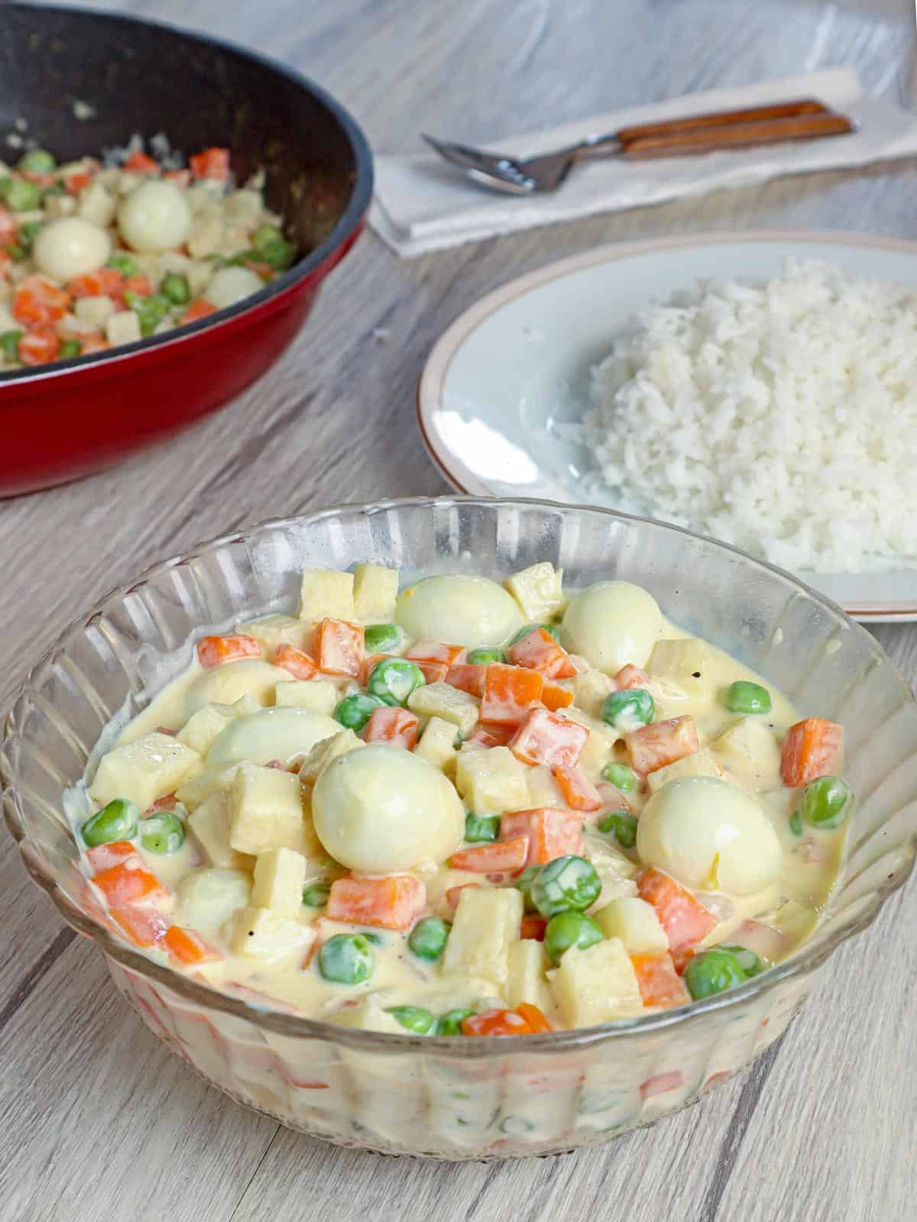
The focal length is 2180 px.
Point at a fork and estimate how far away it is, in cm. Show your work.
Pixel: (651, 142)
Edge pixels: (442, 156), (845, 116)
Size in pixels = sqrt((845 - 442)^2 + (156 - 116)^2) = 405 px
Real size ≈ 18.5 cm
Distance = focal length * real size / size in pixels = 2180 * 18.5 / 405 = 99.6 cm
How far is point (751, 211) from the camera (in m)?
0.981
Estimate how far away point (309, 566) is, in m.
0.674
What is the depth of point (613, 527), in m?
0.669
